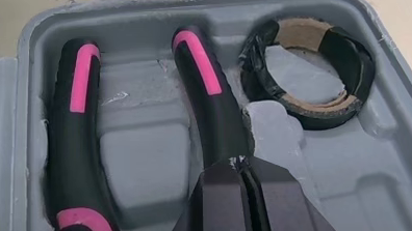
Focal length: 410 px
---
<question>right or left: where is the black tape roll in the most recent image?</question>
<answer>Right</answer>
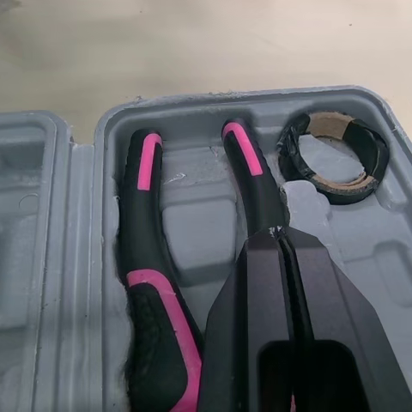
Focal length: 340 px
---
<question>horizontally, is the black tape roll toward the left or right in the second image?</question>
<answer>Right</answer>
